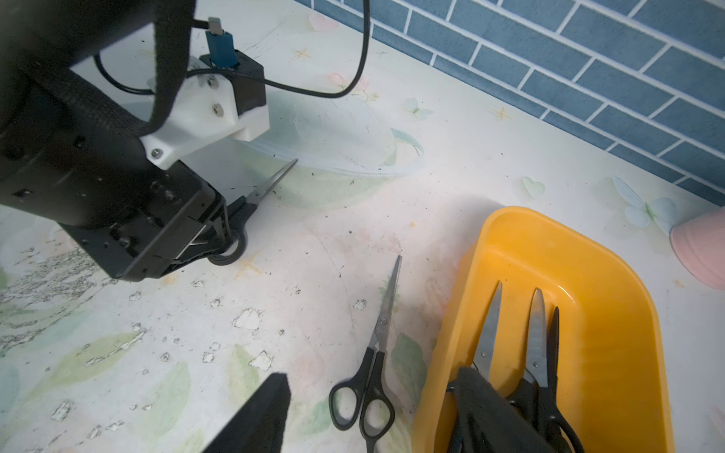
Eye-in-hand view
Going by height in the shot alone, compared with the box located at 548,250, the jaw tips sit lower.
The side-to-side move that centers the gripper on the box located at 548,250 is 7.6 inches right.
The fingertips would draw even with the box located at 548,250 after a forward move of 6.8 inches.
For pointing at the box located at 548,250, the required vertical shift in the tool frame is down.
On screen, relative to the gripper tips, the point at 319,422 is lower.
